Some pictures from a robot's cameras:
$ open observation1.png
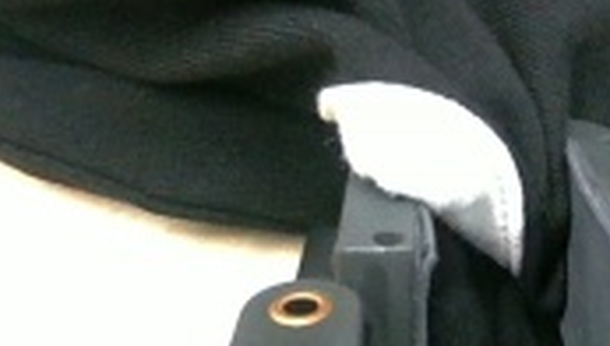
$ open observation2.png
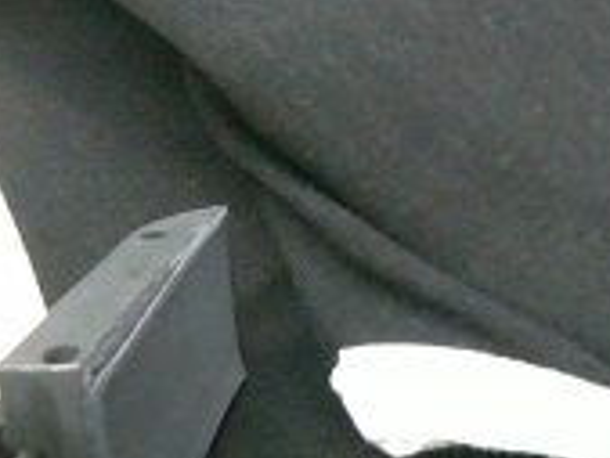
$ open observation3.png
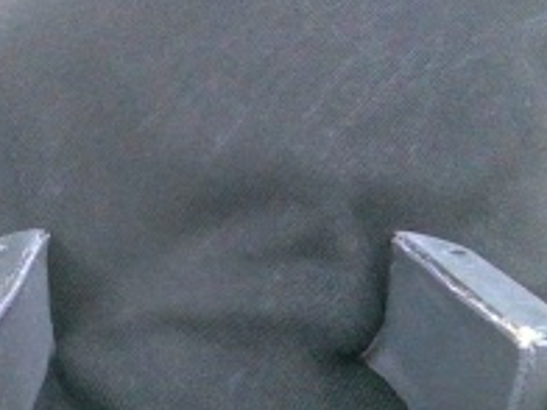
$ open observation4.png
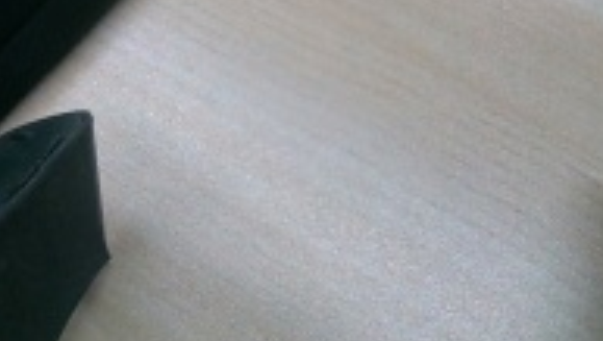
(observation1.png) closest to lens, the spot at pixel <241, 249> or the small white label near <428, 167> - the small white label near <428, 167>
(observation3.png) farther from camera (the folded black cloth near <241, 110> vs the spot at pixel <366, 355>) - the folded black cloth near <241, 110>
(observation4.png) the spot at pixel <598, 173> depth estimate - 116mm
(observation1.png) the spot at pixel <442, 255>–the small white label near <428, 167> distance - 11mm
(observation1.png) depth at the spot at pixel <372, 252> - 79mm
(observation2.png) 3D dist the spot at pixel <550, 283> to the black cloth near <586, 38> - 60mm
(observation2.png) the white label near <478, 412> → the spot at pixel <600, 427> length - 17mm
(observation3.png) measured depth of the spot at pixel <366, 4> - 184mm
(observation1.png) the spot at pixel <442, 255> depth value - 95mm
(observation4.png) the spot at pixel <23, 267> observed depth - 70mm
